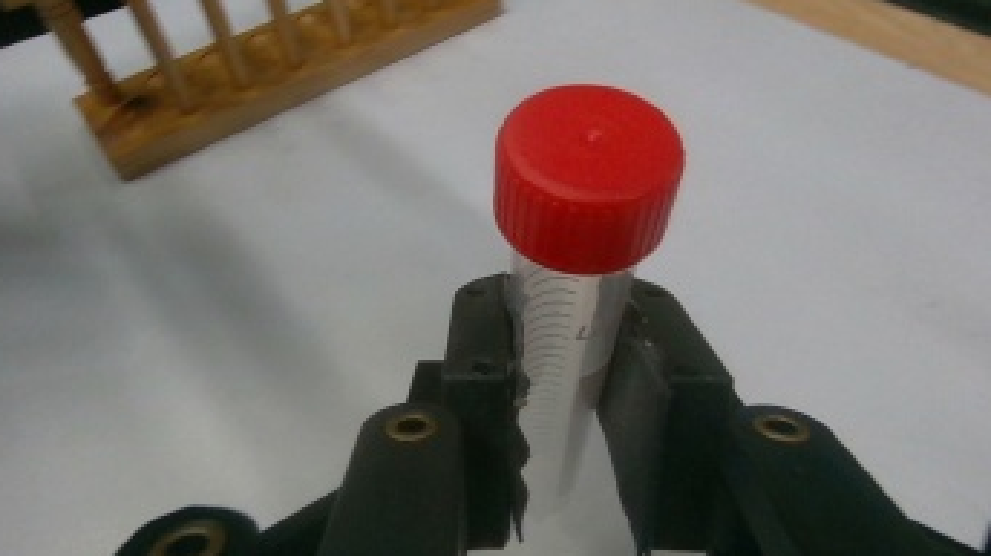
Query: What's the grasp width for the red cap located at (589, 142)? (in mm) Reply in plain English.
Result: The width of the red cap located at (589, 142) is 16 mm.
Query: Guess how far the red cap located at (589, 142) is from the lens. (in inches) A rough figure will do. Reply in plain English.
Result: Along the camera's viewing axis, the red cap located at (589, 142) is 2 in out.
